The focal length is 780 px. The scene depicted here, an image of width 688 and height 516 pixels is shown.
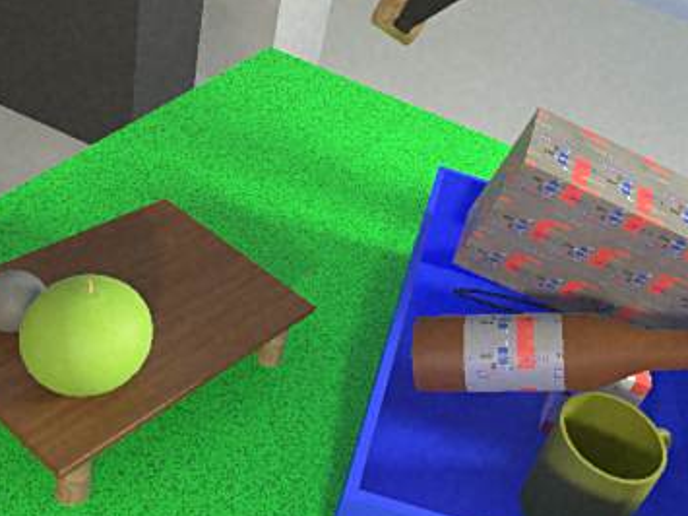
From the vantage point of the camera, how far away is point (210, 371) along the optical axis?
1.940 ft

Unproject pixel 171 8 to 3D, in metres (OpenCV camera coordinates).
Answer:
(-0.417, -0.609, 1.923)

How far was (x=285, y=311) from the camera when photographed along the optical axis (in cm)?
65.5

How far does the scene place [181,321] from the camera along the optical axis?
625mm

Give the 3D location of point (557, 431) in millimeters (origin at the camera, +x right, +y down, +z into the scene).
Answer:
(157, 128, 566)

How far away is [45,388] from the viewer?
555 millimetres

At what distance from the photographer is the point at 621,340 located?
570 mm

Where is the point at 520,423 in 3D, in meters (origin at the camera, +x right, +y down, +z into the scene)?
(0.156, 0.146, 0.684)

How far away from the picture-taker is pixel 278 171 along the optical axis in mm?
924

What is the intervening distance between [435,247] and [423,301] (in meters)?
0.07

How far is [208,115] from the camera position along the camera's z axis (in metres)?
0.99

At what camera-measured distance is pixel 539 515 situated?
0.59 m

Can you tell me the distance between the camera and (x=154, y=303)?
634mm
